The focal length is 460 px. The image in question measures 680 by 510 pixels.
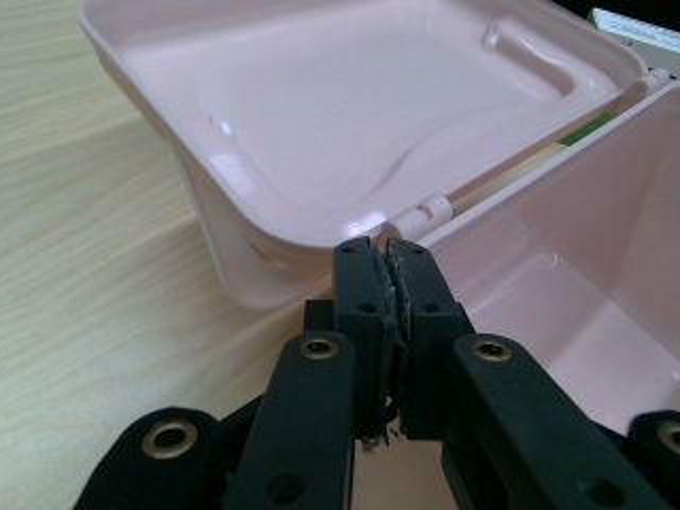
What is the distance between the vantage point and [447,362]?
0.074 metres

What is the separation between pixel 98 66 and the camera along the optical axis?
32.6 cm

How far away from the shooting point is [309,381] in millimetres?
65

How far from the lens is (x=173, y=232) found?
25.8cm

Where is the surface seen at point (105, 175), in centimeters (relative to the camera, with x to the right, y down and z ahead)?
(-13.9, -4.7, 27.2)

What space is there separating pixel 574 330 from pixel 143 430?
0.271 m

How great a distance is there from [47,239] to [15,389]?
0.081 metres

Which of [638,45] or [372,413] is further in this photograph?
[638,45]

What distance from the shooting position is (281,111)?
0.667 ft

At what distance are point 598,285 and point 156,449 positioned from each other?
29.4 cm

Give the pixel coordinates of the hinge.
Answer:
(421,211)

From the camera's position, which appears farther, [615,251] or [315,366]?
[615,251]

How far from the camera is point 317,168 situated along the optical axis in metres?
0.184

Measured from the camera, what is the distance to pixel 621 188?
240mm

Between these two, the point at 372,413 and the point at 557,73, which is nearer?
the point at 372,413

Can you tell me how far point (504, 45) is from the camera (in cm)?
25.1

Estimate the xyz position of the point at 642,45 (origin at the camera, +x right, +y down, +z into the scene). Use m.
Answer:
(0.203, -0.141, 0.307)

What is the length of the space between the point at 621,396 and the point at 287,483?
265mm
